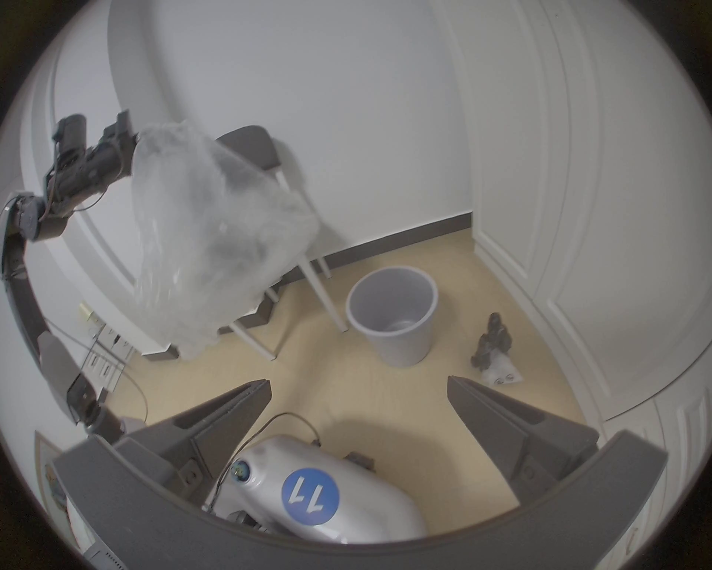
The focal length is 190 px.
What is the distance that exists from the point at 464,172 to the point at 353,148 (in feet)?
1.76

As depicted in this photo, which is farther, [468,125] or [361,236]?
[361,236]

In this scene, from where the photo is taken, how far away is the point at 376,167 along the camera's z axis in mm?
740

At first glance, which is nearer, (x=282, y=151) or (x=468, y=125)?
(x=468, y=125)

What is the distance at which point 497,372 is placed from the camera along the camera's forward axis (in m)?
0.40

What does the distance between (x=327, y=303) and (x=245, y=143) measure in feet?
2.19

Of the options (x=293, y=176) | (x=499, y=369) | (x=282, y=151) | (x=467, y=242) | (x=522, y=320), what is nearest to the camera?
(x=499, y=369)

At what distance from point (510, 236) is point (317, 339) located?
788 mm

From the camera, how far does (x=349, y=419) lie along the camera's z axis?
1.626ft

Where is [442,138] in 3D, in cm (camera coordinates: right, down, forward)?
(38.0, -64.1, 65.5)

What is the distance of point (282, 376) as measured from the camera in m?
0.67

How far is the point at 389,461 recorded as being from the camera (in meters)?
0.38

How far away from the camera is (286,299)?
101.2cm

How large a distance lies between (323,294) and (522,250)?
2.076ft

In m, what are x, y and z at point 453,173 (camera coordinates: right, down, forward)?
(0.464, -0.531, 0.760)

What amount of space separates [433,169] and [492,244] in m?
0.43

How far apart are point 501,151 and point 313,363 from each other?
90.7cm

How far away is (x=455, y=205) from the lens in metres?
0.87

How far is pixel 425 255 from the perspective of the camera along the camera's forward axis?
2.985 ft

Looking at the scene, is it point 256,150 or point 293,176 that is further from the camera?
point 293,176

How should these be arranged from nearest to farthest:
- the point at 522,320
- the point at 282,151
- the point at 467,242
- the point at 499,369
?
1. the point at 499,369
2. the point at 522,320
3. the point at 282,151
4. the point at 467,242

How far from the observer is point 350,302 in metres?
0.50

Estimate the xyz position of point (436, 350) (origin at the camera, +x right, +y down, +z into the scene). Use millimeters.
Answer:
(260, 204, 564)
